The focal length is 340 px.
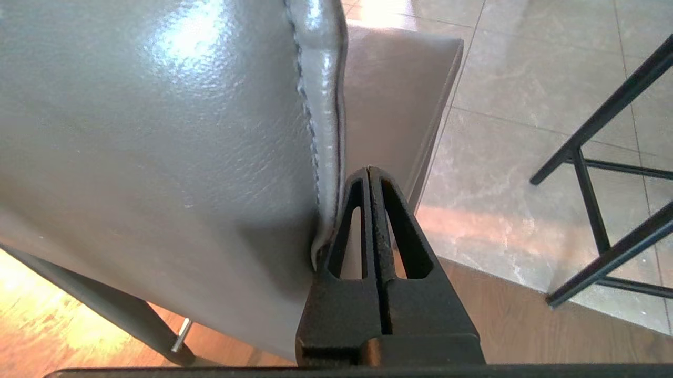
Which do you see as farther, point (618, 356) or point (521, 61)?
point (521, 61)

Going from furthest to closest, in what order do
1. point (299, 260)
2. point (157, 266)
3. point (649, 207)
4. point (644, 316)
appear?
point (649, 207)
point (644, 316)
point (157, 266)
point (299, 260)

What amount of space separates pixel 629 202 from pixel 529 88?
1.846ft

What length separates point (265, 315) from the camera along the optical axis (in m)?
0.164

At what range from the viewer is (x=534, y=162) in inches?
43.21

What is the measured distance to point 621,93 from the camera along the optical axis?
721 mm

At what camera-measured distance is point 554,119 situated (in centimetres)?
122.7

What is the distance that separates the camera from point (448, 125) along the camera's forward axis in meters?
1.199

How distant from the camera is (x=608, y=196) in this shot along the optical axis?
1019mm

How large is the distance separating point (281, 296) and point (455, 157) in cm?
106.1

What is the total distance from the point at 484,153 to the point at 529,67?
0.602 metres

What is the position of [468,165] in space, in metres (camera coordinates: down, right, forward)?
(-0.084, 0.420, 1.088)

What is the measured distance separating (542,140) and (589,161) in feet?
0.540

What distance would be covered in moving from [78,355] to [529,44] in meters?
1.970

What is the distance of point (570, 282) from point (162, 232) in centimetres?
87.5

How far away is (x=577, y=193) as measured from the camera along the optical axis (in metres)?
1.024

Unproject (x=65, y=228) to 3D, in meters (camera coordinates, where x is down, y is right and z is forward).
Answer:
(0.019, -0.136, 0.167)

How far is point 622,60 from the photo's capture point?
146.0cm

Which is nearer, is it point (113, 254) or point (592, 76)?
point (113, 254)

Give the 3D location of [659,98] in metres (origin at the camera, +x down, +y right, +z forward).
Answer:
(-0.365, 1.262, 1.313)

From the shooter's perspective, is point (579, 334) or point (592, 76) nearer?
point (579, 334)

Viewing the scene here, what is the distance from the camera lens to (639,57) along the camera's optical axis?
1.468 m

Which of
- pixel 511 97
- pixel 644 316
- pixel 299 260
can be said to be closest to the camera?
pixel 299 260
